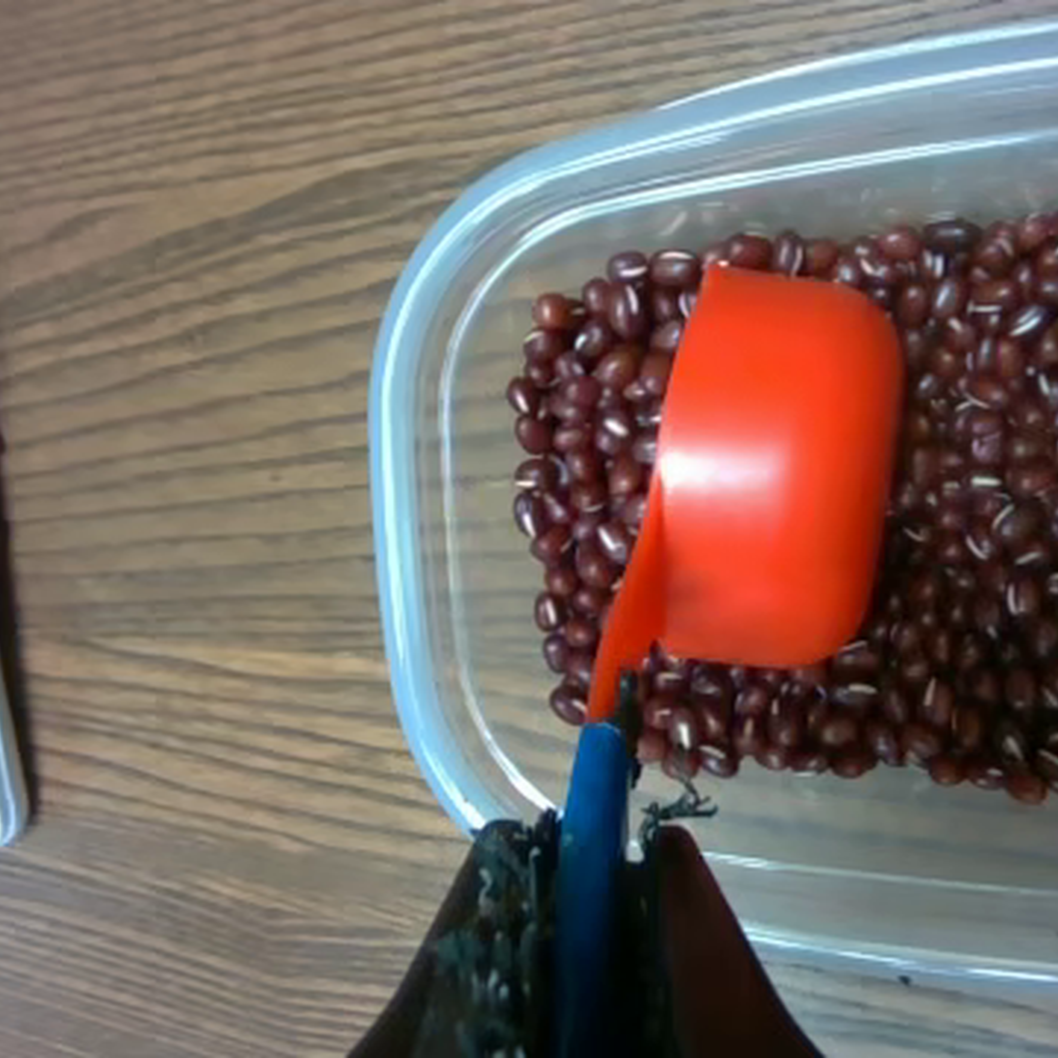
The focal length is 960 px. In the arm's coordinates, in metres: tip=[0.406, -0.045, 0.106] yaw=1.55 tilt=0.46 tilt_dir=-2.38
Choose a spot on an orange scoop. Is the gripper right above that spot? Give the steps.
Orange scoop: pixel (747, 583)
Going straight down, the gripper lands at: (767, 677)
Gap right in the image ~ 0.003 m
Gap up in the image ~ 0.022 m
Image right, in the arm's axes = (cos(yaw), sin(yaw)) = (cos(1.55), sin(1.55)) = (0.021, 1.000)
Image up, in the arm's axes = (-sin(yaw), cos(yaw)) = (-1.000, 0.021)
Move = gap right * image right + gap up * image up = 0.003 * (0.021, 1.000) + 0.022 * (-1.000, 0.021) = (-0.022, 0.003) m
New position = tip + move = (0.406, -0.045) + (-0.022, 0.003) = (0.384, -0.042) m
Distance to move = sqrt((-0.022)**2 + 0.003**2) = 0.022 m
Lined up (within 0.02 m)? 0.022 >= 0.02, so no
